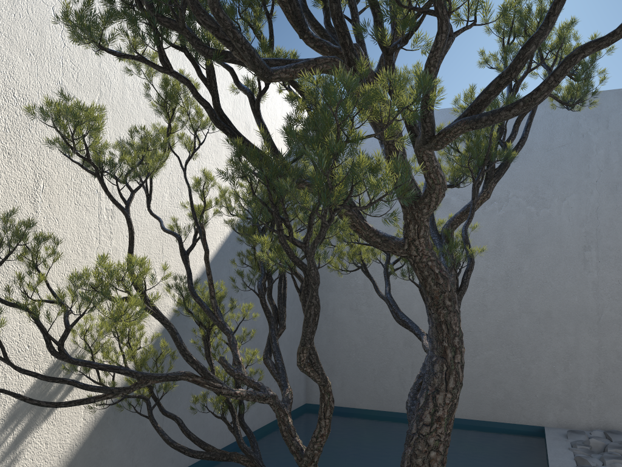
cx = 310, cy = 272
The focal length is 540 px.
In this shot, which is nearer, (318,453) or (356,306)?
(318,453)

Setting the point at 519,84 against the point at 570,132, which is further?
the point at 570,132

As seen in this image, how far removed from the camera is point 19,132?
2.30 m

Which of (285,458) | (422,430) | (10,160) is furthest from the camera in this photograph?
(285,458)

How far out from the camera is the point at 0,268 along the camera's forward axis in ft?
7.27

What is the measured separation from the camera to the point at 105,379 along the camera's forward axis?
2.77 metres

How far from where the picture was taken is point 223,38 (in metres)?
1.35

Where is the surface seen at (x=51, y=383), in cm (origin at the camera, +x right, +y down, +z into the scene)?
(-118, 51, 245)

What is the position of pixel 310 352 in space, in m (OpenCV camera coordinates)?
(0.00, 0.27, 1.79)

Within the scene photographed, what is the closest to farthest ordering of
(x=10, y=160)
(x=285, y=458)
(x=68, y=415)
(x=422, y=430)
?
1. (x=422, y=430)
2. (x=10, y=160)
3. (x=68, y=415)
4. (x=285, y=458)

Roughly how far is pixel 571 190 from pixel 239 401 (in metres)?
3.34

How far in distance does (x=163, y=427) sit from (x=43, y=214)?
4.80 feet

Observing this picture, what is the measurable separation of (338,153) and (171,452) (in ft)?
8.49

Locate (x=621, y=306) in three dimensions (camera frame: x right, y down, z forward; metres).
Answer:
(2.47, 0.27, 4.28)

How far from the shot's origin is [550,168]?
4489 mm

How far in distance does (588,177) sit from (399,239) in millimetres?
3121

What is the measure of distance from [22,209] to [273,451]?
8.03 ft

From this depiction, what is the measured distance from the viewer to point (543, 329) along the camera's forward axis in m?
4.49

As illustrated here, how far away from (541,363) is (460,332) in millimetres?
2920

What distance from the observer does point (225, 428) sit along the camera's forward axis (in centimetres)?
386

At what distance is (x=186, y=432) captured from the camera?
96.7 inches

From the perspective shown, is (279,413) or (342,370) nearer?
(279,413)

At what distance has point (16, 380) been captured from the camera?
2283 millimetres
